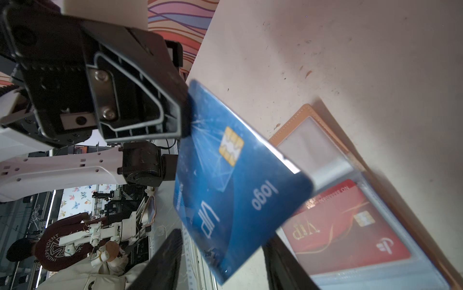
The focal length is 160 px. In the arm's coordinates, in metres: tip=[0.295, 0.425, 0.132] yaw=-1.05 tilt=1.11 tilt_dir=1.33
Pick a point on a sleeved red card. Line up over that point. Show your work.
Sleeved red card: pixel (340, 235)
Going straight down, the gripper lands at: (220, 237)
Offset right in the image ≈ 0.021 m
Offset up in the image ≈ -0.012 m
Image right, in the arm's axes = (cos(yaw), sin(yaw)) = (cos(-1.05), sin(-1.05)) = (0.498, -0.867)
Image up, in the arm's axes = (-sin(yaw), cos(yaw)) = (0.867, 0.498)
Move = offset right * image right + offset up * image up = 0.021 * (0.498, -0.867) + (-0.012) * (0.867, 0.498) = (0.000, -0.024) m
New position = tip + move = (0.295, 0.425) + (0.000, -0.024) = (0.295, 0.401) m
Distance to move = sqrt(0.000^2 + (-0.024)^2) = 0.024 m
Lined up to begin with (within 0.02 m)? 0.024 >= 0.02, so no
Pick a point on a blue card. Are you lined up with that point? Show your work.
Blue card: pixel (241, 188)
Going straight down, the gripper lands at: (220, 237)
Offset right in the image ≈ 0.042 m
Offset up in the image ≈ 0.028 m
Image right, in the arm's axes = (cos(yaw), sin(yaw)) = (cos(-1.05), sin(-1.05)) = (0.498, -0.867)
Image up, in the arm's axes = (-sin(yaw), cos(yaw)) = (0.867, 0.498)
Move = offset right * image right + offset up * image up = 0.042 * (0.498, -0.867) + 0.028 * (0.867, 0.498) = (0.045, -0.022) m
New position = tip + move = (0.295, 0.425) + (0.045, -0.022) = (0.340, 0.403) m
Distance to move = sqrt(0.045^2 + (-0.022)^2) = 0.050 m
Lined up (within 0.02 m)? 0.050 >= 0.02, so no
